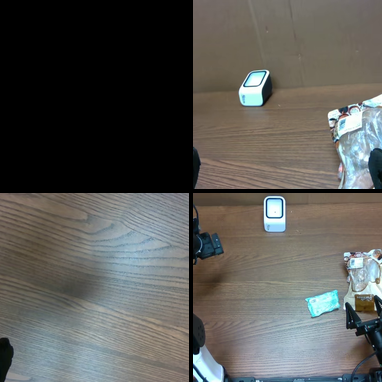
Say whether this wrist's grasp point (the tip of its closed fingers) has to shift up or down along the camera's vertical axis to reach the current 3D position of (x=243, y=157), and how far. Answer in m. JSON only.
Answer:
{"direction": "down", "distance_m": 0.101}

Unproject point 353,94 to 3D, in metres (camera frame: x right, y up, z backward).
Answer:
(0.201, 0.001, -0.520)

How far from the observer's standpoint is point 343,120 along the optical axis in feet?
0.942

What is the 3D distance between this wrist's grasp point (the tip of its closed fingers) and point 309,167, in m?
0.239

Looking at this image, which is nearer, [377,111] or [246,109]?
[377,111]

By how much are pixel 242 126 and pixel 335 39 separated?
38.9 centimetres

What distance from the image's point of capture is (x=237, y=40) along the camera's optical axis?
2.132ft

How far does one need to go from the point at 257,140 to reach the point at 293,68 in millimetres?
315

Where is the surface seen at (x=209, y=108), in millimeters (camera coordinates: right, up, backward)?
(-293, -52, -634)

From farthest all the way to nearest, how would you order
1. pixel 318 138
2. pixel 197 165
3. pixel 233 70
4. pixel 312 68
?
pixel 233 70 → pixel 312 68 → pixel 318 138 → pixel 197 165

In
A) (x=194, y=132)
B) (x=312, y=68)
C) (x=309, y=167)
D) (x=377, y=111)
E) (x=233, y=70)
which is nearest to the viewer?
(x=377, y=111)

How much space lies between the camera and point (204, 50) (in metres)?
0.722

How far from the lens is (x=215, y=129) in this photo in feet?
1.614

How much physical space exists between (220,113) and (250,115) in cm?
12.8

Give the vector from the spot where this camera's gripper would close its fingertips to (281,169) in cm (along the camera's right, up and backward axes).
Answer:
(-1.1, -10.5, -22.2)

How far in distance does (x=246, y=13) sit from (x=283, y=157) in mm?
498

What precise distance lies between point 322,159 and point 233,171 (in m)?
0.177

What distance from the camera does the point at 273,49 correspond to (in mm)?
621

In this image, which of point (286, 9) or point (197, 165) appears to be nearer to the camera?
point (197, 165)

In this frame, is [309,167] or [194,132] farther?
[194,132]

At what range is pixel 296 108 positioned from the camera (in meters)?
0.508

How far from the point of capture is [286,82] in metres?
0.666

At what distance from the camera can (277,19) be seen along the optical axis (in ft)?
1.863

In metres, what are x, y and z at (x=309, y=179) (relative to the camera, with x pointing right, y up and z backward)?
(0.038, -0.143, -0.287)

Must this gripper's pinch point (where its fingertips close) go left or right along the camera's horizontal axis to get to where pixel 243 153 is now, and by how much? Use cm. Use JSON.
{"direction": "left", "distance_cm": 9.7}

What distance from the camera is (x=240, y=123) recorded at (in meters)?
0.496

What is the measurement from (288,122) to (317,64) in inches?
9.81
